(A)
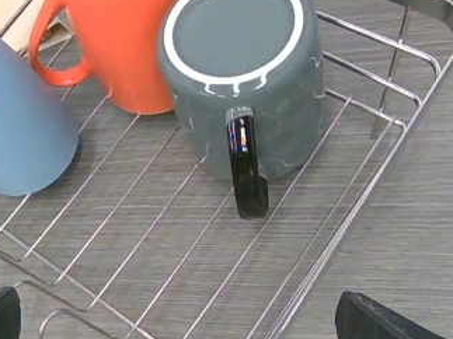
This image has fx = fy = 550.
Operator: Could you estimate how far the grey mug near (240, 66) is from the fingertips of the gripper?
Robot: 0.157m
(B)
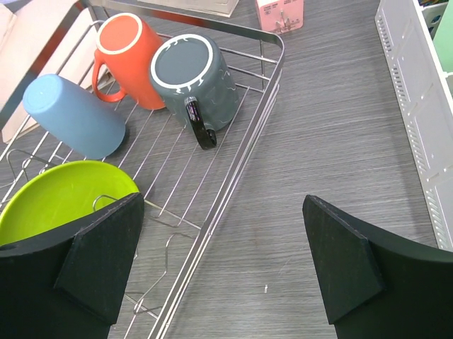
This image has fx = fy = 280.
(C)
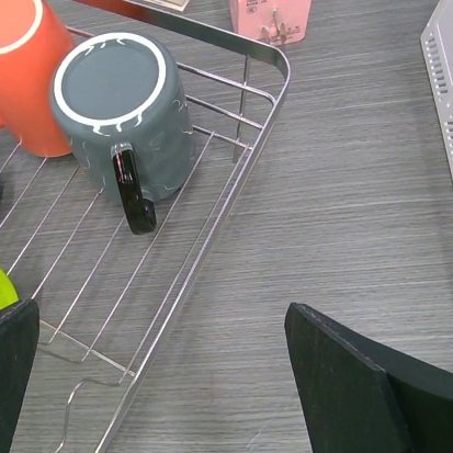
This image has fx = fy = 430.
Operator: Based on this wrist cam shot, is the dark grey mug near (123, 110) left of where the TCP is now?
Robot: yes
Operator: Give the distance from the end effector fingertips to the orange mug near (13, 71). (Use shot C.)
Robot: 0.209m
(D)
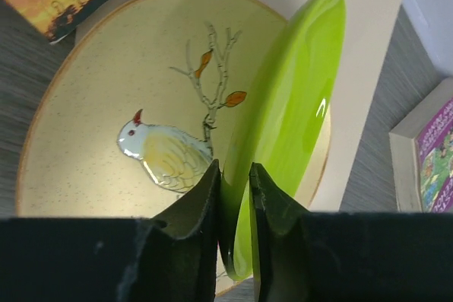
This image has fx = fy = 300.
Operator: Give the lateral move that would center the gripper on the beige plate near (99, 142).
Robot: left by 0.070m
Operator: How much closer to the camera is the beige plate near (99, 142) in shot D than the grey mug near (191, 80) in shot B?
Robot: 0.131m
